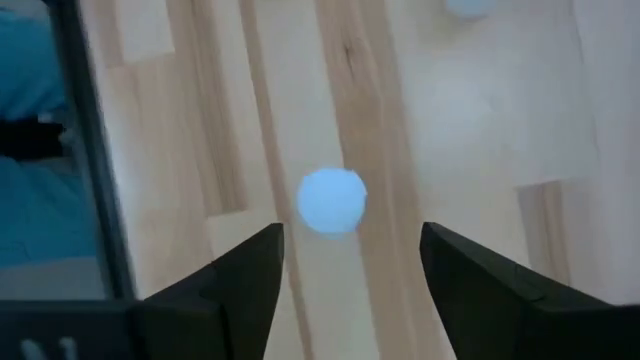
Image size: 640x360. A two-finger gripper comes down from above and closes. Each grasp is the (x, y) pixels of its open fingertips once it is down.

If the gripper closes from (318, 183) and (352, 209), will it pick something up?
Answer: No

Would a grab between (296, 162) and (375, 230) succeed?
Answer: Yes

